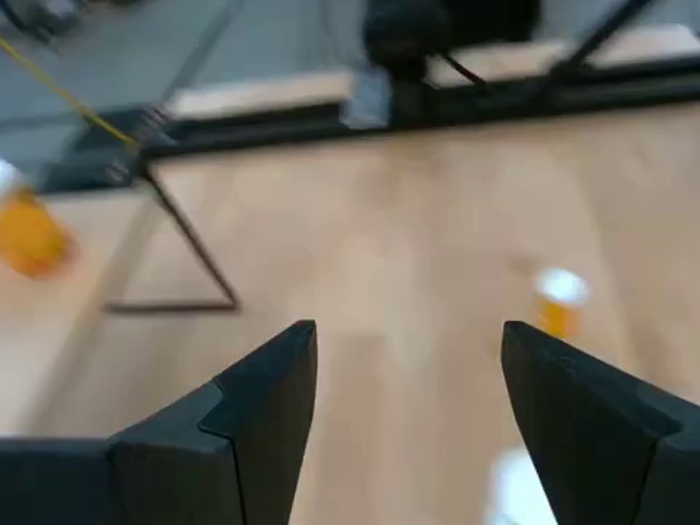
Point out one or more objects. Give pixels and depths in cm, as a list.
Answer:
- small orange bottle [559,298]: 31.7 cm

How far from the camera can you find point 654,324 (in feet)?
1.14

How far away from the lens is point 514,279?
0.40 m

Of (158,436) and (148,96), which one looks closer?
(158,436)

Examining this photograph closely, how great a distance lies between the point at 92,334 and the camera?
0.28 meters

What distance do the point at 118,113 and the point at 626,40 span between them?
8.832 feet

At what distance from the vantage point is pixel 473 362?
362 millimetres

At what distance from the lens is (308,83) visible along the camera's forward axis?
2.308 ft

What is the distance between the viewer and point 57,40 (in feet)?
11.83

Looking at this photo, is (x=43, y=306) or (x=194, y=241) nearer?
(x=43, y=306)

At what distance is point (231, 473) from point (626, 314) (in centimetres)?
37.8

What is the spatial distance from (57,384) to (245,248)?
0.27 metres

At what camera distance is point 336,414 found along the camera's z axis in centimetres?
35.9

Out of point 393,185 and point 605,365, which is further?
point 393,185

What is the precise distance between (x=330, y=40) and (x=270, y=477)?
2.96 meters

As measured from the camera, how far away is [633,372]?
12.94 inches

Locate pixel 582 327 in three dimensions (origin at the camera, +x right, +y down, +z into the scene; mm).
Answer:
(181, 51, 360)

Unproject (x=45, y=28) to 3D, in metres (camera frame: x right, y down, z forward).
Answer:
(-2.244, -1.730, 3.544)
